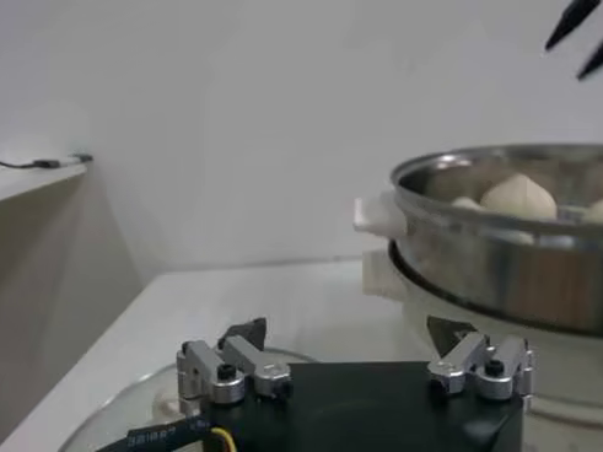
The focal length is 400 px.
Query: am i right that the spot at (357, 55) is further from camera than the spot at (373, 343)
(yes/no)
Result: Yes
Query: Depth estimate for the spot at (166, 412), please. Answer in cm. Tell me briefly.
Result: About 35.0 cm from the camera.
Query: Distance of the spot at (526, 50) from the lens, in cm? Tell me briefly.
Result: Close to 60.5 cm.
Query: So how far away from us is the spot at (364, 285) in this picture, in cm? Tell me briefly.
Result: Depth: 37.2 cm.
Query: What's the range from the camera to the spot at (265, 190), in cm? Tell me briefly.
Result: Roughly 71.1 cm.
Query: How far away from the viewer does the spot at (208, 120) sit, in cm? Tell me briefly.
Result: The depth is 68.1 cm.
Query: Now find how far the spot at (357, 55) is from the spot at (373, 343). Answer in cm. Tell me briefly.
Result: Straight line: 43.4 cm.
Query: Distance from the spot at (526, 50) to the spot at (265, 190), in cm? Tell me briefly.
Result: 47.4 cm or so.
